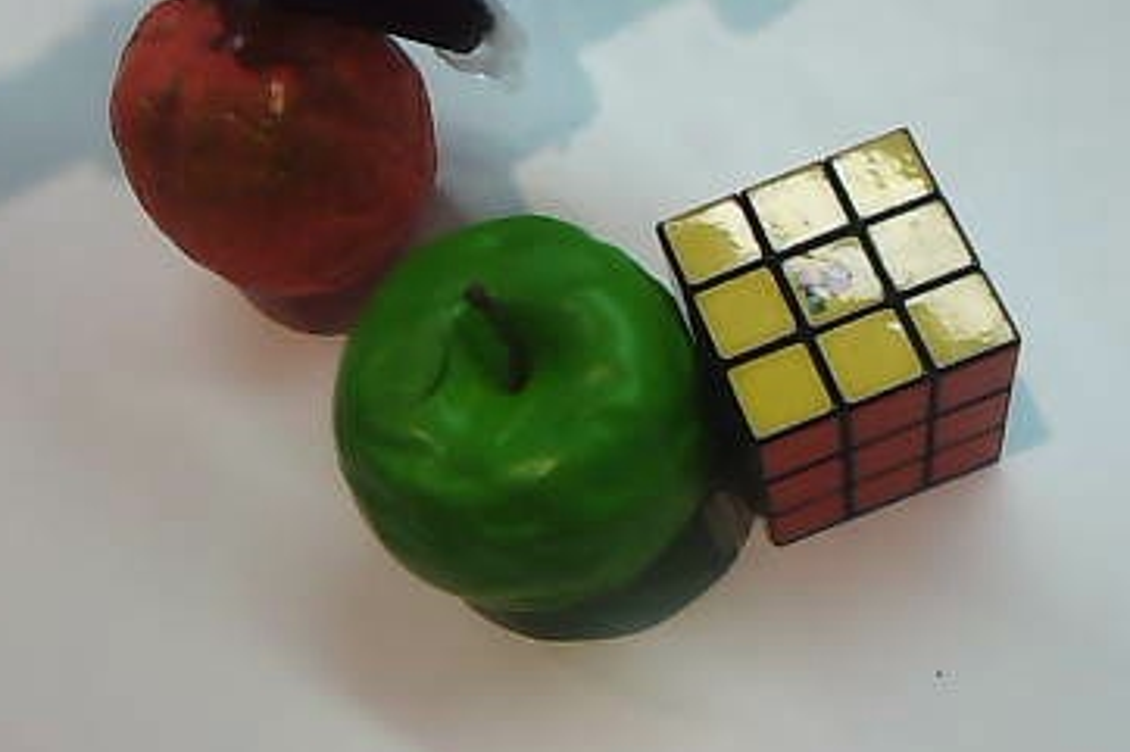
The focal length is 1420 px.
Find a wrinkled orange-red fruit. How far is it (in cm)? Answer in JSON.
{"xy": [273, 135], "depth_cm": 30.3}
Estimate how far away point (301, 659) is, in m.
0.331
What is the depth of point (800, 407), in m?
0.277
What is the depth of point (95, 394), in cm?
36.6
